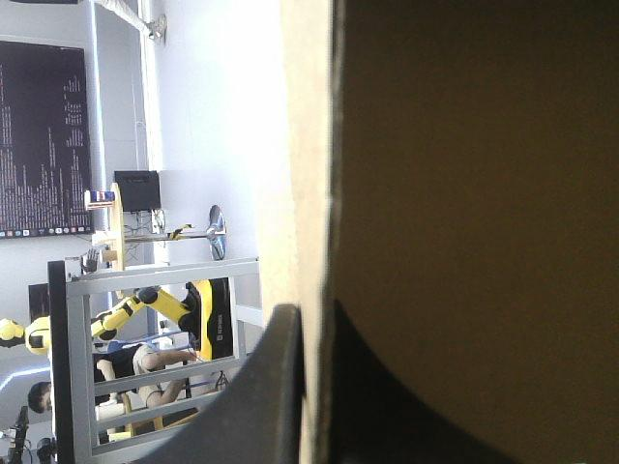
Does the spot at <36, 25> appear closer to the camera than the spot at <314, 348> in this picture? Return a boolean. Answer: False
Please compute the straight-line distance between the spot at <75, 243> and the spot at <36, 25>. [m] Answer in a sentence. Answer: Measured in 3D, the distance from the spot at <75, 243> to the spot at <36, 25> is 1.54 metres.
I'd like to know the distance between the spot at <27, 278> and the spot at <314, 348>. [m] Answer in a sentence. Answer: The distance from the spot at <27, 278> to the spot at <314, 348> is 3.85 metres.
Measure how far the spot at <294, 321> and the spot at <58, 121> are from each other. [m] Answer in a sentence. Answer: The vector from the spot at <294, 321> to the spot at <58, 121> has a length of 3.83 metres.
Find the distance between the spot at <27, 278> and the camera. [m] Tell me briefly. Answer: The spot at <27, 278> is at a depth of 3.39 metres.
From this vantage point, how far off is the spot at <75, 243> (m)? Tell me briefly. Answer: The scene depth at the spot at <75, 243> is 3.53 metres.
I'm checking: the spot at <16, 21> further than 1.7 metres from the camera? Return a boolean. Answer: True
